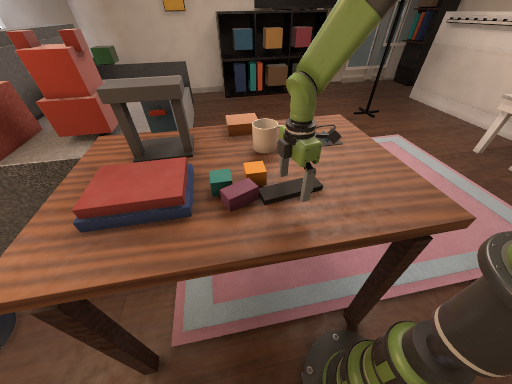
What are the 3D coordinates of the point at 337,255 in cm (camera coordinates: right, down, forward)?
(51.3, 40.0, 133.1)

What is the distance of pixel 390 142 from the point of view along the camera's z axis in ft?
7.966

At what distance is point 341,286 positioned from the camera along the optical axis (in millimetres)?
1177

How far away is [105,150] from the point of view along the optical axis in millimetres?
802

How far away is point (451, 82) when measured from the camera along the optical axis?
2.981 metres

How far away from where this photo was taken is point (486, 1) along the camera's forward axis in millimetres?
3130

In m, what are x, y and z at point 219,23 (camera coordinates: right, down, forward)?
(-0.586, -2.707, 3.398)

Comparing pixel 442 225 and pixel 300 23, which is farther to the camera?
pixel 300 23

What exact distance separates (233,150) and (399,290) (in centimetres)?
117.6

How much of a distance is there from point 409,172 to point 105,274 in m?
0.855

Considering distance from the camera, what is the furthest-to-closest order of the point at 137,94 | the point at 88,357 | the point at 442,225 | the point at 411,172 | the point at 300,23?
the point at 300,23 > the point at 88,357 > the point at 411,172 > the point at 137,94 > the point at 442,225

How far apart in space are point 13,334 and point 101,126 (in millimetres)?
1119

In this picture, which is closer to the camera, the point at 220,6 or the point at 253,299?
the point at 253,299

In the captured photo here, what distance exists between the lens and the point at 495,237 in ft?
1.012

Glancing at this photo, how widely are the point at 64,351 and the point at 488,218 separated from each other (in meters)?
2.708

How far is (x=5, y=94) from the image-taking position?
3.569 ft

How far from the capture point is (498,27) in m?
2.439

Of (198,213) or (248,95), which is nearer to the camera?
(198,213)

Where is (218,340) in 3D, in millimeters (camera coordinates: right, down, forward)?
(-180, 711, 1013)

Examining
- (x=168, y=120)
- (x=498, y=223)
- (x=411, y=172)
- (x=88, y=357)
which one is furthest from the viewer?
(x=498, y=223)

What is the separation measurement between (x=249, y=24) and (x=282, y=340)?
4.260m

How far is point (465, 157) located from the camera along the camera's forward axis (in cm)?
220.0

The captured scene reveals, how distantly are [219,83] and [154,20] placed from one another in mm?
1296
